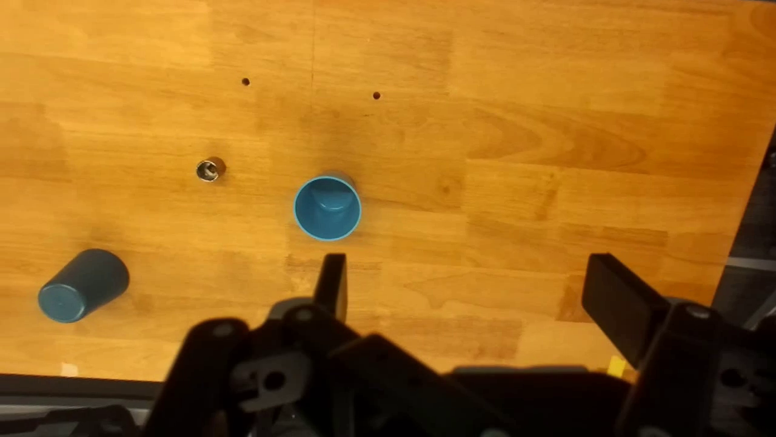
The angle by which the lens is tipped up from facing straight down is 18°.
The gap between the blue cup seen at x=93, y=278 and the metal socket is 19.3 centimeters.
